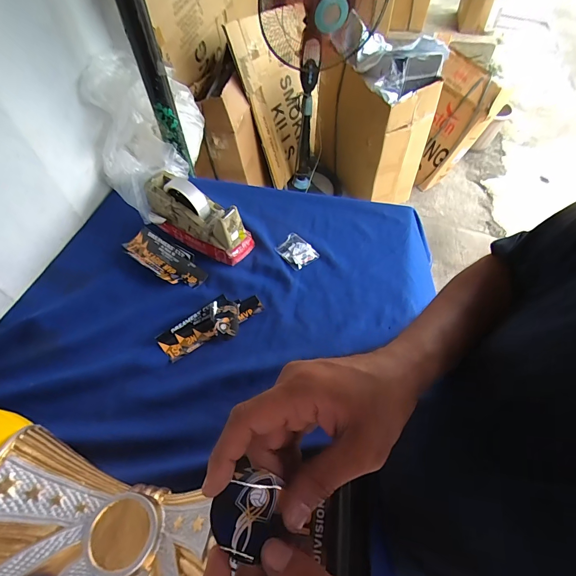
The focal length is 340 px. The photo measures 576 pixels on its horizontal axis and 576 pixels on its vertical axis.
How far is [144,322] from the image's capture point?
1.945 feet

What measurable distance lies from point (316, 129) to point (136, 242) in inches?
60.99

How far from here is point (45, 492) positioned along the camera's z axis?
1.084 feet

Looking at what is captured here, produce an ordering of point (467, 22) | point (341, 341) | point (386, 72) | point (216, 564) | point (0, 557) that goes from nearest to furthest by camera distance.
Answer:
point (216, 564)
point (0, 557)
point (341, 341)
point (386, 72)
point (467, 22)

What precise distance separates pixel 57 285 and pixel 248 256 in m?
0.369

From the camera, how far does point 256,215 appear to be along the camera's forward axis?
739mm

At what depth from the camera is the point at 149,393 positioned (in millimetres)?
521

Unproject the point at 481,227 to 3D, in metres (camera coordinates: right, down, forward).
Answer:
(1.217, -0.380, 2.151)

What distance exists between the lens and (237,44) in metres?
1.483

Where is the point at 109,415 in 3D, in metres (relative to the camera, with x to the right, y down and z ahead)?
(-0.264, 0.188, 0.504)

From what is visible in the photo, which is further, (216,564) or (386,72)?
(386,72)

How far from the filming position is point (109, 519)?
1.056 feet

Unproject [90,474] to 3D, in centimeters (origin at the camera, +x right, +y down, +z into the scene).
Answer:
(-21.3, 20.1, 36.7)

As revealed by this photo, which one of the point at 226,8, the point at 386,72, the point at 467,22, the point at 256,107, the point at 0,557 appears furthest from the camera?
the point at 467,22

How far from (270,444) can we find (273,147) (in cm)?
157.6

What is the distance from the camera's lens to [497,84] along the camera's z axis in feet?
5.533

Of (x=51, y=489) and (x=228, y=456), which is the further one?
(x=51, y=489)

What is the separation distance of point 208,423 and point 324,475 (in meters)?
0.322

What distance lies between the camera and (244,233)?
0.655 m

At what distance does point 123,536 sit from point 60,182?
0.631 metres

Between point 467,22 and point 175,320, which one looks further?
point 467,22

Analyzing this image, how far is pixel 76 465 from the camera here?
37.2 cm

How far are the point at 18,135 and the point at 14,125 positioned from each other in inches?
0.60
